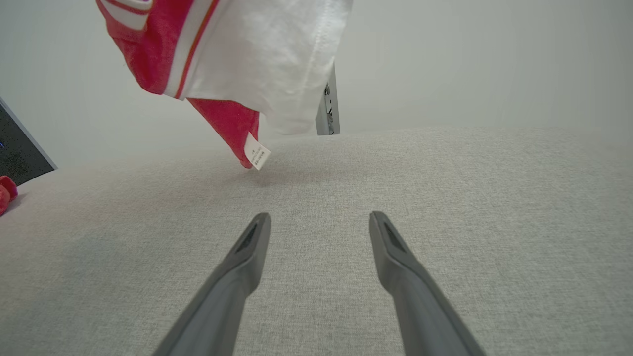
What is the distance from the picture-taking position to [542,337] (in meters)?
0.13

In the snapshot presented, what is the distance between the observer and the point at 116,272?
20.5 cm

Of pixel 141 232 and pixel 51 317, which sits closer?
pixel 51 317

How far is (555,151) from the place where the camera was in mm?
276

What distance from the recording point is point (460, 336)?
2.19 inches

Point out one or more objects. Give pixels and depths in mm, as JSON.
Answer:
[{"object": "small white care label", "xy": [256, 157], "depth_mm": 227}]

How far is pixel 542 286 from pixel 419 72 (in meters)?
0.57

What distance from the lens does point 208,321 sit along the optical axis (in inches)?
2.37

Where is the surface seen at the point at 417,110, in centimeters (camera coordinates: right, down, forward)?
(26.1, -22.6, 63.3)

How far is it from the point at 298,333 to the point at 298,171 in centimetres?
19.0

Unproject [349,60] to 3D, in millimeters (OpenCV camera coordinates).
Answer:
(79, -329, 585)

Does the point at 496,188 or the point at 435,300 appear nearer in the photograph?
the point at 435,300

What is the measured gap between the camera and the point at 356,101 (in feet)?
2.11

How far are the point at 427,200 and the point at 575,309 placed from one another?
0.12 m

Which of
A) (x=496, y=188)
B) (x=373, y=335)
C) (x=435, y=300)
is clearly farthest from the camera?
(x=496, y=188)

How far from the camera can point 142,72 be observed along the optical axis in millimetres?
151

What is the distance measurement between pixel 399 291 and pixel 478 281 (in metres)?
0.12

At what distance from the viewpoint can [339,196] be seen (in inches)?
9.75
